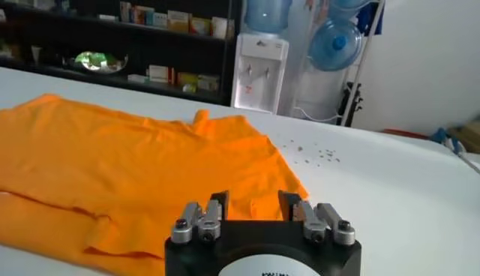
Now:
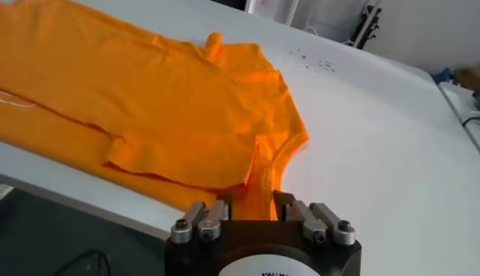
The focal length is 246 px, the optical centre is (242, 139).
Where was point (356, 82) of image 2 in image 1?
[369, 170]
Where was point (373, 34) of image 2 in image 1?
[359, 106]
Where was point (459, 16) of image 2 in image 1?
[433, 82]
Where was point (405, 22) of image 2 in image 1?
[385, 92]
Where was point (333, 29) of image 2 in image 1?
[319, 106]
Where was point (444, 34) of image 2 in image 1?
[426, 98]
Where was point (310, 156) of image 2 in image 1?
out of view
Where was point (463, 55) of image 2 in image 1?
[451, 114]
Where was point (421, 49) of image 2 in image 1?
[408, 114]
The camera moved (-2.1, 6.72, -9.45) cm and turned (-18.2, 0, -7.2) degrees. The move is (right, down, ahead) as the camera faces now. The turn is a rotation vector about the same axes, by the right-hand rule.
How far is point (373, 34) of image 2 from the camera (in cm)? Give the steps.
In image 1: (359, 106)
Lens distortion: small
With the camera's turn undone = (359, 106) rotated by (18.2, 0, 7.2) degrees = (378, 37)
Disparity in x = 378 - 373 = 5 px, too small to triangulate
Depth ~ 174.8 cm
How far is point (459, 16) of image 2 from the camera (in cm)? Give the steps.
In image 1: (433, 82)
Lens distortion: small
With the camera's turn undone = (433, 82) rotated by (18.2, 0, 7.2) degrees = (467, 19)
Disparity in x = 467 - 459 = 8 px, too small to triangulate
Depth ~ 160.3 cm
